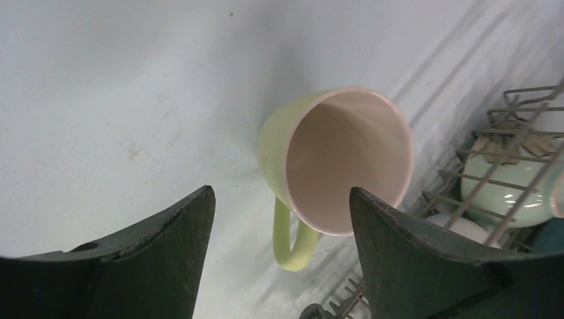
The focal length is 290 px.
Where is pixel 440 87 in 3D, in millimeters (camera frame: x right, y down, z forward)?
(159, -74, 289)

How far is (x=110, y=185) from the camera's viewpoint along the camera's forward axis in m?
0.21

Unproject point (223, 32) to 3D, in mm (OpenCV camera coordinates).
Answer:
(-46, -97, 217)

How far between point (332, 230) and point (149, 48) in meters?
0.18

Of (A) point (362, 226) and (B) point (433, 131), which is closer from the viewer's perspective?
(A) point (362, 226)

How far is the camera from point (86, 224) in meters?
0.21

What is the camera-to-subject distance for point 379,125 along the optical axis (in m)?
0.17

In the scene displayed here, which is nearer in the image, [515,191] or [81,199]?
[81,199]

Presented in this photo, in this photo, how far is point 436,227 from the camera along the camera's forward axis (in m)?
0.09

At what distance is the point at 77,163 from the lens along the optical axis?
19.9 centimetres

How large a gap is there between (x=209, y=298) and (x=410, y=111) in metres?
0.25

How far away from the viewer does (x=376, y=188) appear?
0.18m

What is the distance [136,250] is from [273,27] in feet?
0.67

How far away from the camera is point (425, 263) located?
0.231 feet

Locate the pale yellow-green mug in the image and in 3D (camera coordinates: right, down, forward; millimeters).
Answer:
(339, 166), at (41, 5, 210)

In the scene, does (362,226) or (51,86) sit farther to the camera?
(51,86)

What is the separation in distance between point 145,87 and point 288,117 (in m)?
0.12

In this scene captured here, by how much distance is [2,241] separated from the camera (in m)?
0.19
